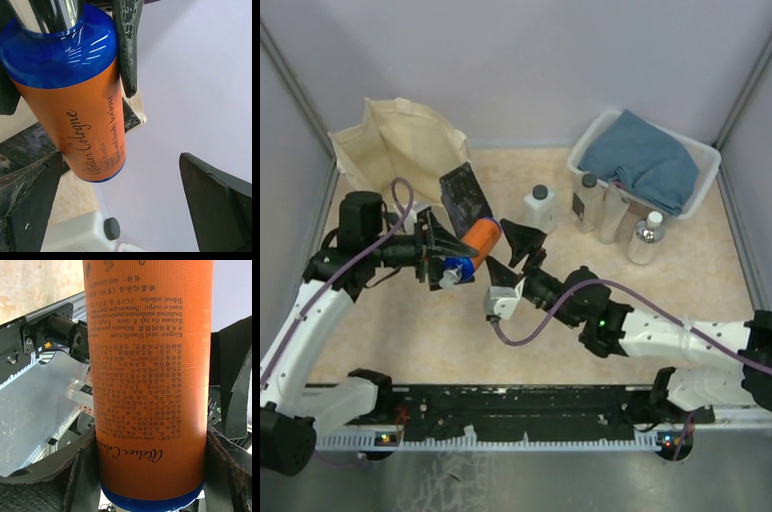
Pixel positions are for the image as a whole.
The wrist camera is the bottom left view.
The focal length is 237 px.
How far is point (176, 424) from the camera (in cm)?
9.2
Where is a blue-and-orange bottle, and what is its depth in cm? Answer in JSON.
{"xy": [149, 371], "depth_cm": 8.5}
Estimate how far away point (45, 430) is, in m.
0.79
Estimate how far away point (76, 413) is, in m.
1.05
